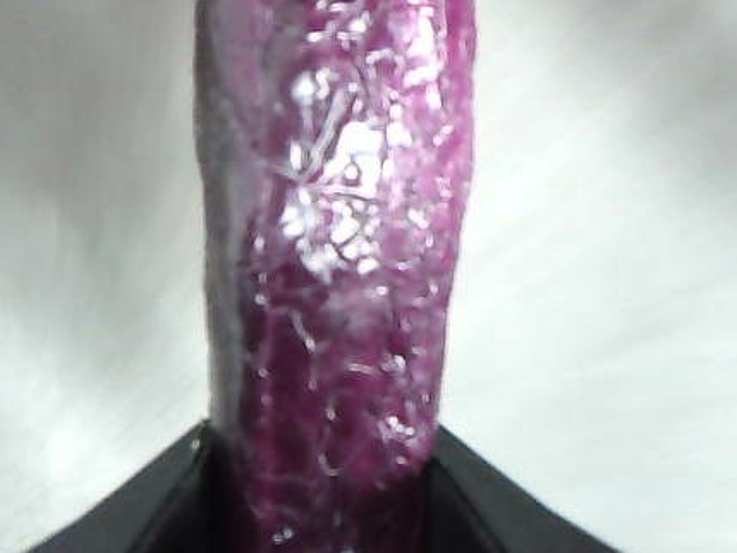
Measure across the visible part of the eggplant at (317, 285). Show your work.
Actual size ≈ 3.2 cm
Endpoints: (207, 285), (450, 285)
Size in the image = 450 − 207 = 243 px
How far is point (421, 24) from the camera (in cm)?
9.1
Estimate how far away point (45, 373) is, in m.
0.240
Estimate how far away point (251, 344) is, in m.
0.099
